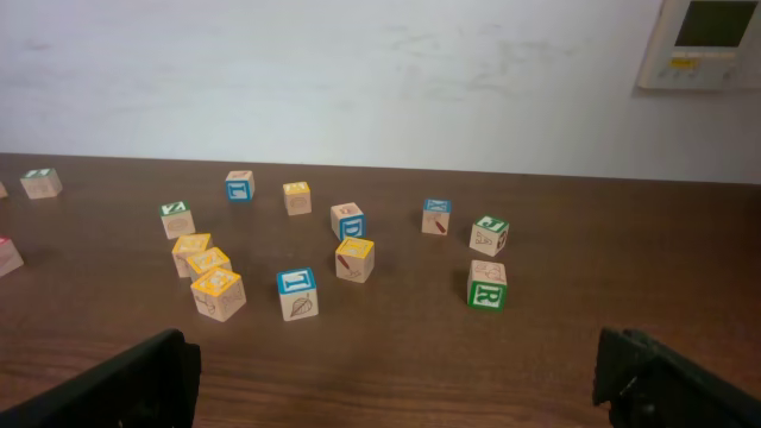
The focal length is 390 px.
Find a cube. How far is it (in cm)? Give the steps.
Position in the image: (297, 285)
Endpoints: (294, 270), (302, 317)
Size in the image = sqrt((302 - 294)^2 + (317 - 270)^2) = 48 px
Physical size: about 4.1 cm
Distance from the camera = focal length * physical size / size in the image = 390 * 4.1 / 48 = 33.3 cm
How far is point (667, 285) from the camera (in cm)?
38.3
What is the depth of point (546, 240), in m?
0.45
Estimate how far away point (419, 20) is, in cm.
52.4
